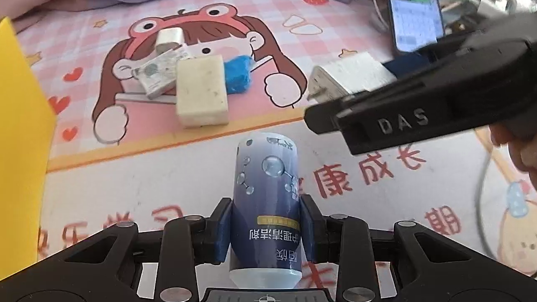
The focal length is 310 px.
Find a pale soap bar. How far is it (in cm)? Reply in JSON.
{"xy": [201, 78], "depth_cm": 24.0}
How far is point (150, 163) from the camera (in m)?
0.231
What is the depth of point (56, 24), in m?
0.373
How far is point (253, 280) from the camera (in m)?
0.114
